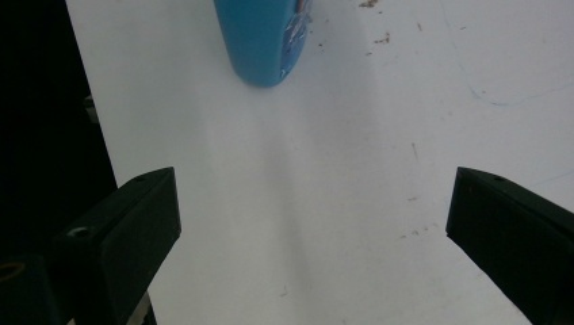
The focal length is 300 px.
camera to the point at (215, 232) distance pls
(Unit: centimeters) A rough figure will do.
23cm or so.
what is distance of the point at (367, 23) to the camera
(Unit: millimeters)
Around 247mm.
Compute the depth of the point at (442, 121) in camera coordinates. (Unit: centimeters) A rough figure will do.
It's roughly 25cm from the lens.
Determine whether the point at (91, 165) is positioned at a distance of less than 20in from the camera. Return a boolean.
True
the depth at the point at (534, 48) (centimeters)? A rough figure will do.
Estimated at 26cm.
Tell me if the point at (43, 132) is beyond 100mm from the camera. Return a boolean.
True
